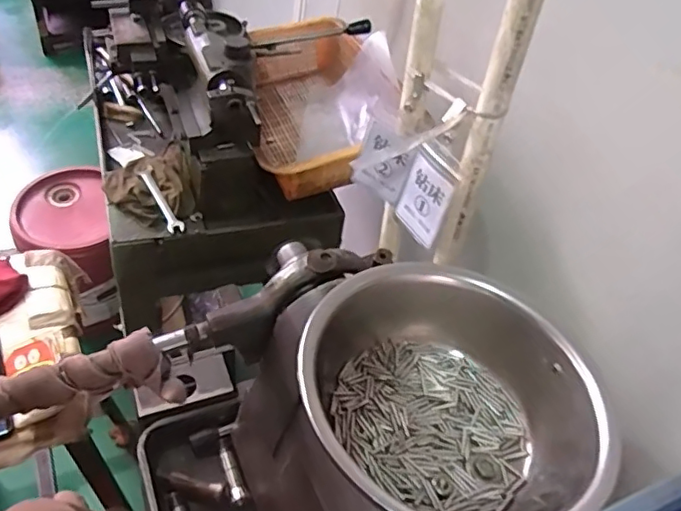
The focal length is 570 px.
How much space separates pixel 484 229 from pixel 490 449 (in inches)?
22.63

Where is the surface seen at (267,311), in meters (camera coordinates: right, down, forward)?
(-0.064, 0.048, 0.493)

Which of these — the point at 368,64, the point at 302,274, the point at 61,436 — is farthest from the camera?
the point at 368,64

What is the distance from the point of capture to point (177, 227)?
834 millimetres

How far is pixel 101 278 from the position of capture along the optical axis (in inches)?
52.17

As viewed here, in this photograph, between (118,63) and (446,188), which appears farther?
(118,63)

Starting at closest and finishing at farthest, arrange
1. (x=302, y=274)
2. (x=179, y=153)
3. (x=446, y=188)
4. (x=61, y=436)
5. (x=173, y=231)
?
(x=302, y=274) → (x=446, y=188) → (x=61, y=436) → (x=173, y=231) → (x=179, y=153)

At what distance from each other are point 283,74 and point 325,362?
90.8 centimetres

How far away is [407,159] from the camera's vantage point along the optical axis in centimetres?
62.6

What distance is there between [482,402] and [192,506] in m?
0.351

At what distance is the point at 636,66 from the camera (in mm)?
718

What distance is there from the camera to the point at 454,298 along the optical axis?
415 millimetres

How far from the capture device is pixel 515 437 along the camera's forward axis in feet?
1.347

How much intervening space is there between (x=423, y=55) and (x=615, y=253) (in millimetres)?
424

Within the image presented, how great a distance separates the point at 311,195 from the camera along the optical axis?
95.1 centimetres

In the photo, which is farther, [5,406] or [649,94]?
[649,94]

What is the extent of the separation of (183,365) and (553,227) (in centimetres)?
55.3

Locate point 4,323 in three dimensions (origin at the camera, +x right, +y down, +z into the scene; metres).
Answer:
(-0.445, 0.091, 0.701)

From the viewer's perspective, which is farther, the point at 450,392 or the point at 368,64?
the point at 368,64

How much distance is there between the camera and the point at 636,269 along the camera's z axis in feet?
2.669

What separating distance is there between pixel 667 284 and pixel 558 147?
8.37 inches

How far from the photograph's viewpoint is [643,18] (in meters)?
0.688

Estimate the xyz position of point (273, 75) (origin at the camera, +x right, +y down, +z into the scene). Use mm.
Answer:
(-143, -380, 1186)
